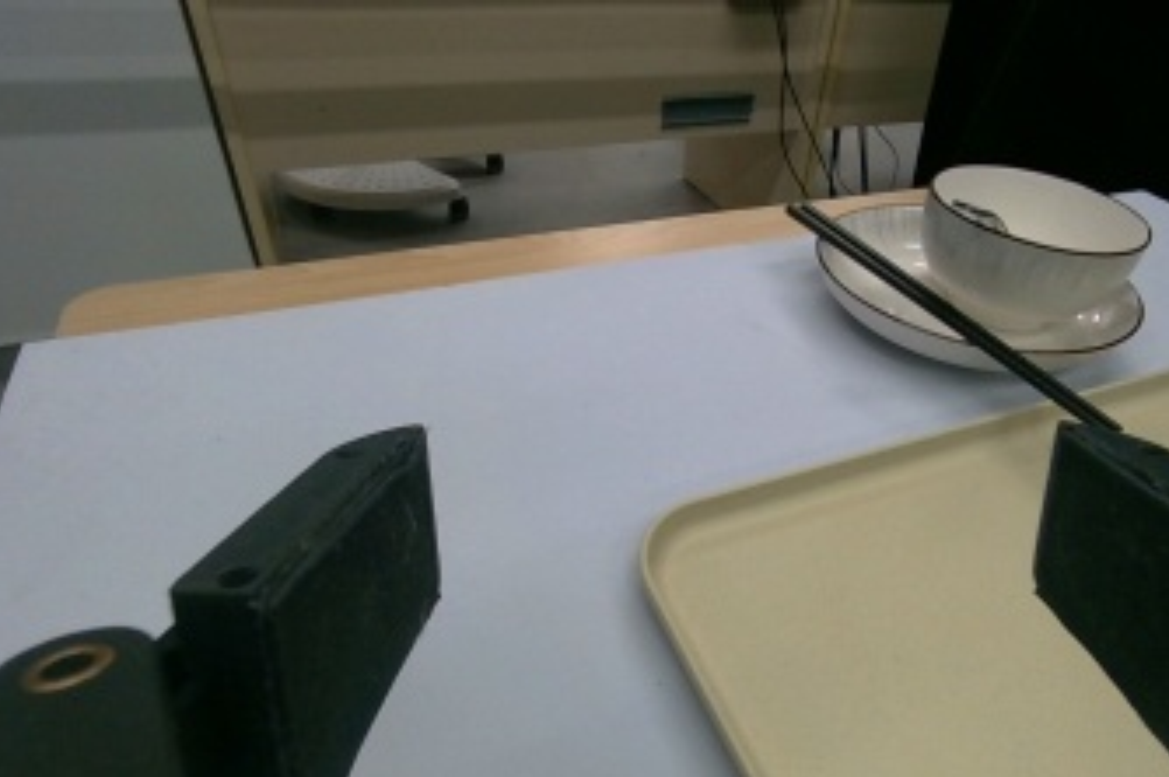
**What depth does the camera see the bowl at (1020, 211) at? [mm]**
446 millimetres.

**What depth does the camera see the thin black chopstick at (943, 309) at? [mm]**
374 millimetres.

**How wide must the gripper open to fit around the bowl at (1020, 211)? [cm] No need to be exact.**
10 centimetres.

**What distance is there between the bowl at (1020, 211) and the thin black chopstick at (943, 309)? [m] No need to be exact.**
0.12 metres.

